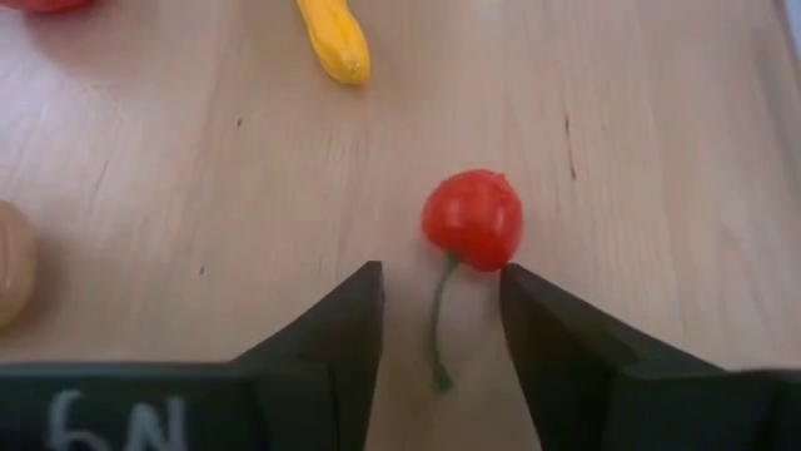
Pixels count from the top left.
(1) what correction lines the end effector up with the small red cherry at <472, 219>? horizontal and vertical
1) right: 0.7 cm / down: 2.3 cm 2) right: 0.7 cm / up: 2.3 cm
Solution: 2) right: 0.7 cm / up: 2.3 cm
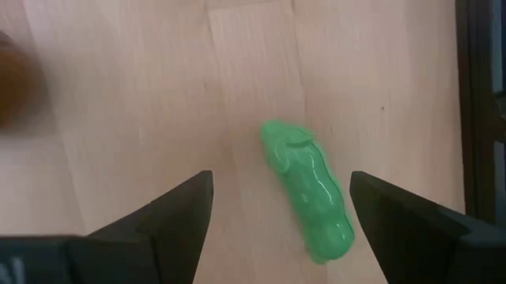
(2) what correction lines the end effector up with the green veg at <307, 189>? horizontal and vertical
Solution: Right: 1.7 cm / down: 1.2 cm.
